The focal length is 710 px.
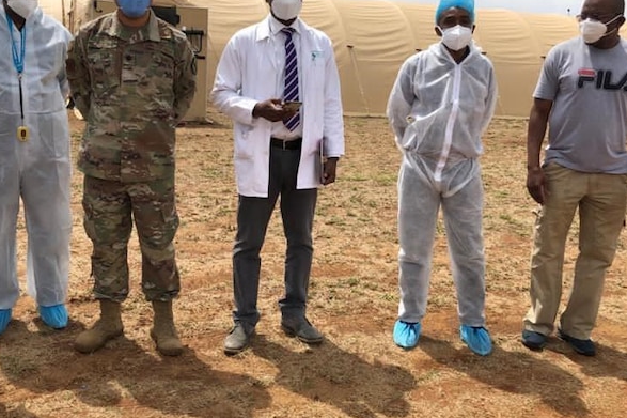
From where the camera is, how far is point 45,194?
377 centimetres

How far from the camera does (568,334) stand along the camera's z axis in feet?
13.1

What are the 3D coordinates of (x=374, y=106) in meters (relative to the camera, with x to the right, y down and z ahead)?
(1.41, -2.38, 16.61)

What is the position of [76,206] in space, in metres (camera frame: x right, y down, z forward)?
(-2.24, -0.02, 6.69)

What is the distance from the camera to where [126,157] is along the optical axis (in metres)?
3.37

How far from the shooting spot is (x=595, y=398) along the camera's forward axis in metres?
3.46

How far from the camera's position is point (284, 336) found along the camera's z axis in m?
4.01

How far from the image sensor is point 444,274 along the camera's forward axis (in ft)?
17.2

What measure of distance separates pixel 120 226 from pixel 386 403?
1.54 meters

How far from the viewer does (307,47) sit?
3.65 meters

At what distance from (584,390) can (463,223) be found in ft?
3.28

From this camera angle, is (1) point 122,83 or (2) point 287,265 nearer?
(1) point 122,83

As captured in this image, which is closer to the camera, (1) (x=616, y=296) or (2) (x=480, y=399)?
(2) (x=480, y=399)

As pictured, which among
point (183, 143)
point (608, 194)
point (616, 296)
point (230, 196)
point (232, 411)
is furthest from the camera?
point (183, 143)

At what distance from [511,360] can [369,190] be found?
175 inches

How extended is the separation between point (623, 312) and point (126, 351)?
309cm

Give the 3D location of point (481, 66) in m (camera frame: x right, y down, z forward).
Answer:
(0.86, -0.73, 3.69)

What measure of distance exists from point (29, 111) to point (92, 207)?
0.62 metres

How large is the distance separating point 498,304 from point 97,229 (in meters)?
2.63

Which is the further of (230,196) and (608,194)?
(230,196)

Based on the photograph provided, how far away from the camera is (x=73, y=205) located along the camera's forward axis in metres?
6.71

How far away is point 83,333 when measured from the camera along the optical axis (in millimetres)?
3705

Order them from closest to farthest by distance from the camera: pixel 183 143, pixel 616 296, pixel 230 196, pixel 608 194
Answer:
pixel 608 194 < pixel 616 296 < pixel 230 196 < pixel 183 143
